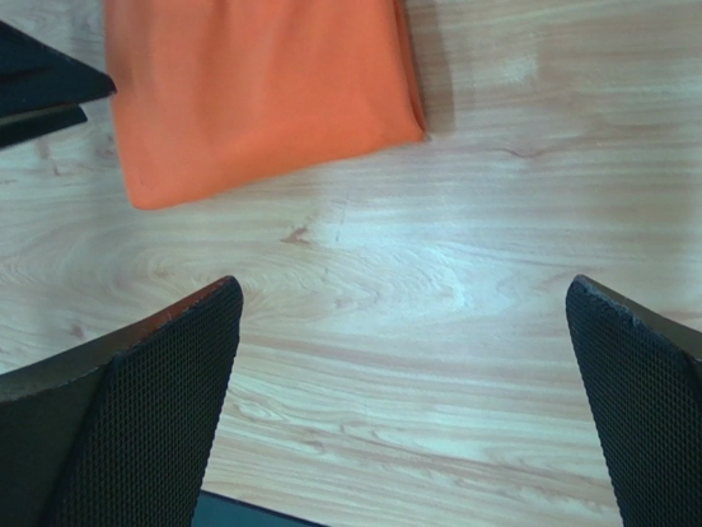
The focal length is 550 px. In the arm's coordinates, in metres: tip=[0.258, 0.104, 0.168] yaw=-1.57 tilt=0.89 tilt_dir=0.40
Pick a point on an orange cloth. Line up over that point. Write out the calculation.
Orange cloth: pixel (260, 55)
Where the gripper would land: (542, 228)
Error right in the image ≈ -0.161 m
Error up in the image ≈ 0.100 m
Image right, in the arm's axes = (cos(yaw), sin(yaw)) = (cos(-1.57), sin(-1.57)) = (0.001, -1.000)
Image up, in the arm's axes = (-sin(yaw), cos(yaw)) = (1.000, 0.001)
Move = error right × image right + error up × image up = -0.161 × (0.001, -1.000) + 0.100 × (1.000, 0.001) = (0.100, 0.161) m
Target = tip + move = (0.258, 0.104) + (0.100, 0.161) = (0.358, 0.265) m
Distance to move = √(0.100² + 0.161²) = 0.190 m
Lined up to begin with (within 0.02 m)? 0.190 ≥ 0.02, so no
